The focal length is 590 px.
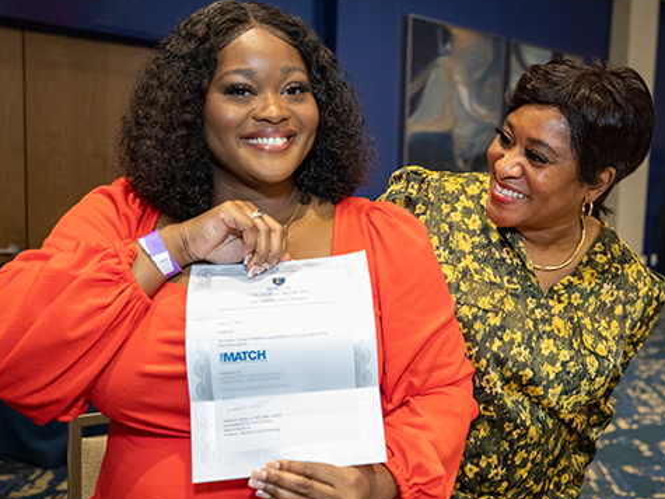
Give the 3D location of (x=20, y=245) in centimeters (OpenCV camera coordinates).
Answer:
(-162, -2, 310)

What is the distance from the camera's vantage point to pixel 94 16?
3022 millimetres

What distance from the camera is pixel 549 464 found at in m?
1.46

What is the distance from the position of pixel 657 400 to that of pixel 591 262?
118 inches

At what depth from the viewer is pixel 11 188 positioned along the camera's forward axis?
3.03 meters

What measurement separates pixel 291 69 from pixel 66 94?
2.55 m

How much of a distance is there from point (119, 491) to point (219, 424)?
0.29 meters

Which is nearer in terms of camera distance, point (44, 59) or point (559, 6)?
point (44, 59)

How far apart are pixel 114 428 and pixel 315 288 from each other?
485 mm

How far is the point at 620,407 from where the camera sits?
3794 millimetres

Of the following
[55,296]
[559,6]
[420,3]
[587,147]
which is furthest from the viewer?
[559,6]

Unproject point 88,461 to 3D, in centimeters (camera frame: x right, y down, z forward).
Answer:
(-58, 51, 143)

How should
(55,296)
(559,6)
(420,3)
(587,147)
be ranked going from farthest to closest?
(559,6) > (420,3) > (587,147) > (55,296)

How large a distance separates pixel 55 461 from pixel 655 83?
694 centimetres

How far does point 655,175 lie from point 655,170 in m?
0.07

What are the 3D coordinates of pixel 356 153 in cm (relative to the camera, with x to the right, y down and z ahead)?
(5, -20, 120)

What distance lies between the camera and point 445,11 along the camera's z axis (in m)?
4.42

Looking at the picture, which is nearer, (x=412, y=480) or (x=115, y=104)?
(x=412, y=480)

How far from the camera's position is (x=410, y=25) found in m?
4.07

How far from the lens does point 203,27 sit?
39.9 inches

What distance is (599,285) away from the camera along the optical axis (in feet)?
4.82

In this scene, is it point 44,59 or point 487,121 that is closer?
point 44,59

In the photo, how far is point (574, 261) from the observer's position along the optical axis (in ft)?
5.00
